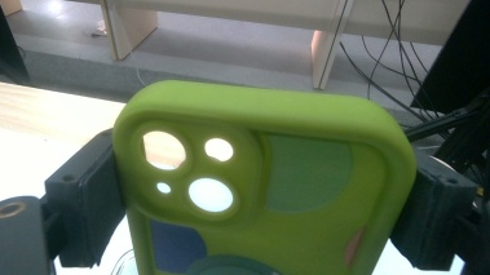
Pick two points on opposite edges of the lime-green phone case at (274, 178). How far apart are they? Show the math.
Real size ≈ 7.8 cm
Opposite edges: (120, 178), (413, 178)
Size in pixels = 413 − 120 = 293 px
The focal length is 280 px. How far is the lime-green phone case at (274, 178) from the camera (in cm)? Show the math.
Distance from the camera = focal length × real size ÷ size in pixels = 280 × 7.8 ÷ 293 = 7.5 cm
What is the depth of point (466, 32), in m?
0.920
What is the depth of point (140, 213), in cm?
8.8
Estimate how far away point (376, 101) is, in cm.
143.4
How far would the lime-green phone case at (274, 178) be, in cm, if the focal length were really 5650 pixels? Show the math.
Distance from the camera = focal length × real size ÷ size in pixels = 5650 × 7.8 ÷ 293 = 150.4 cm
